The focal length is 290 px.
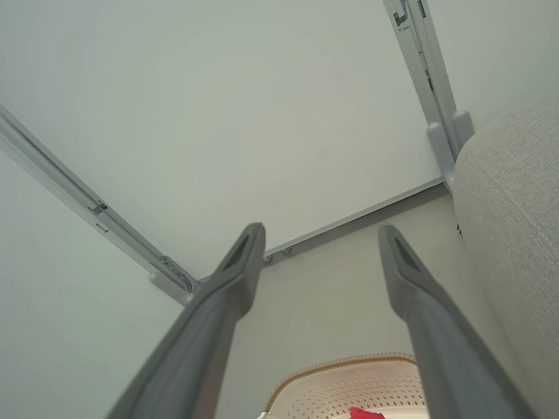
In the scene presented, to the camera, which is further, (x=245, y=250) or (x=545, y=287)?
(x=545, y=287)

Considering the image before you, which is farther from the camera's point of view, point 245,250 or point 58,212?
point 58,212

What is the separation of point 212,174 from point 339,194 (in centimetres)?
37.2

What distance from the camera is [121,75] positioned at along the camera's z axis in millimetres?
723

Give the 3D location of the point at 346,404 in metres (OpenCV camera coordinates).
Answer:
(0.119, 0.347, 0.493)

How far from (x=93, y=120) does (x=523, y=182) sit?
93.9 cm

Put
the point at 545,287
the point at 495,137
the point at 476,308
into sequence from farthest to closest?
the point at 476,308 > the point at 495,137 > the point at 545,287

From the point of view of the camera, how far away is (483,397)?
50mm

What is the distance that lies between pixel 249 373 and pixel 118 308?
0.397 metres

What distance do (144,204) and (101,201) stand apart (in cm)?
13.4

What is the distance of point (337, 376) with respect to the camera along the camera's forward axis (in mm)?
464

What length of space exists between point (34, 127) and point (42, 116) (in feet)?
0.169

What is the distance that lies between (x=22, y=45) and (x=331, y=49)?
73.4 centimetres

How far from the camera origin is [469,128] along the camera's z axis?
25.59 inches

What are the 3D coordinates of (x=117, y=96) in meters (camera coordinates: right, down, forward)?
(-0.405, -0.286, 0.755)

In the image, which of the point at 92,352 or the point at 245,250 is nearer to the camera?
the point at 245,250

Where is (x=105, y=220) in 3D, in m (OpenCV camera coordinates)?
(-0.525, 0.034, 0.918)

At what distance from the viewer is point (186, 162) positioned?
2.738ft

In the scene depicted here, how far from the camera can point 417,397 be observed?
429 millimetres

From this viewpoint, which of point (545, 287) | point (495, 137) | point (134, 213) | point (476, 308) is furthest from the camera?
point (134, 213)

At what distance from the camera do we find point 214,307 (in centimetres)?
7.8

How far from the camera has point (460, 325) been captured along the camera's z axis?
6.3cm

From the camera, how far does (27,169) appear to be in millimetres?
770
